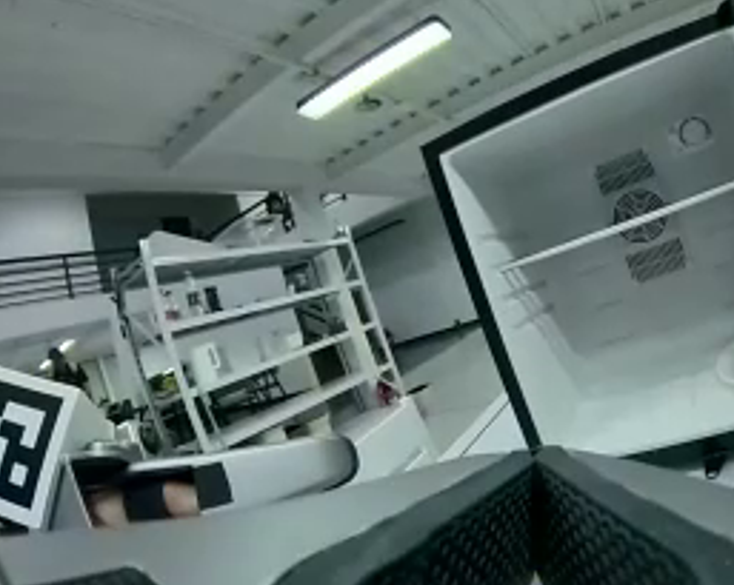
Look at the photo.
### Distance of point 429,246 from the lens in metres? Digits only.
4.53

### 5 metres: is point 289,132 farther than that from the camera?
No.

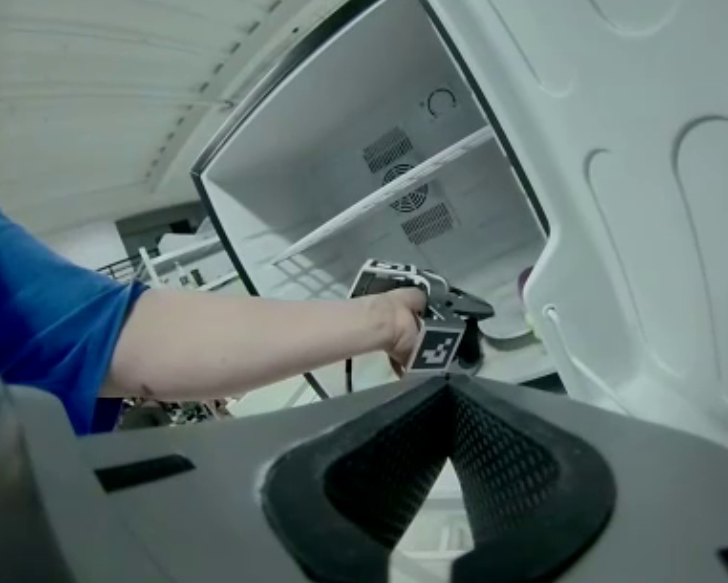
### Distance of point 501,65 from the lens in metres? Digits only.
0.11

### 0.8 metres: is point 465,171 farther than that from the camera?
No.

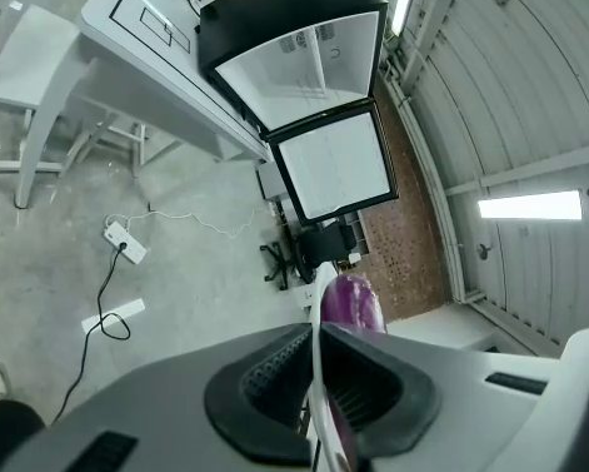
### Distance of point 186,222 from the lens in metres? Digits only.
1.22

### 4 metres: is point 382,227 farther than that from the camera?
No.

